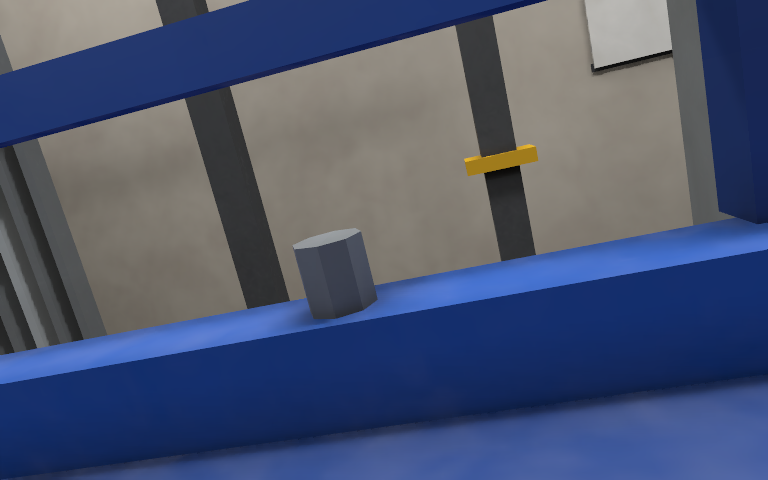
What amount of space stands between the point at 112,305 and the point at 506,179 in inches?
130.43

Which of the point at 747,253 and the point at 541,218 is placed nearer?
the point at 747,253

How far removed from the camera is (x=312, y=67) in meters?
3.329

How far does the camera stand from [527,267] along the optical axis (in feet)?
0.934

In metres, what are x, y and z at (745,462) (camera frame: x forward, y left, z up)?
(0.193, -0.134, -0.083)

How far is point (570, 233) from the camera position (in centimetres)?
335.1

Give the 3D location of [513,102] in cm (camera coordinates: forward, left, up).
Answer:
(321.9, -80.1, 85.1)

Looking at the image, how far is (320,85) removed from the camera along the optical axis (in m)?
3.348

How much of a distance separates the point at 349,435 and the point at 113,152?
154.04 inches

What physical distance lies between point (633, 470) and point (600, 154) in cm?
332.2

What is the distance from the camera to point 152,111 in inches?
139.06

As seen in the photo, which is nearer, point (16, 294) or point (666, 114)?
point (16, 294)

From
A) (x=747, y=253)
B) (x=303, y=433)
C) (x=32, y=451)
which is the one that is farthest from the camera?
(x=32, y=451)

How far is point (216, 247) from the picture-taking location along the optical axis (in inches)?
145.42

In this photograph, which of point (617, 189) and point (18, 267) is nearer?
point (18, 267)

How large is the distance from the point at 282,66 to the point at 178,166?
357.9cm

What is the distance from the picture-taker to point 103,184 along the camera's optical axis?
3.699 meters

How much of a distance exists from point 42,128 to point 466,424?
1.048 ft

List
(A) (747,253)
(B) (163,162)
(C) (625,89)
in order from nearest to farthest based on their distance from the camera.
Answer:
(A) (747,253) → (C) (625,89) → (B) (163,162)

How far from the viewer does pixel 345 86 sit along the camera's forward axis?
332.9 cm

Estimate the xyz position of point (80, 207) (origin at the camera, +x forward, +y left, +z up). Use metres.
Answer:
(3.762, 2.195, 0.235)

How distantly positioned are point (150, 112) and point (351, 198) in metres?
1.491

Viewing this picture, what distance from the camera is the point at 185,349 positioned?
0.931 ft
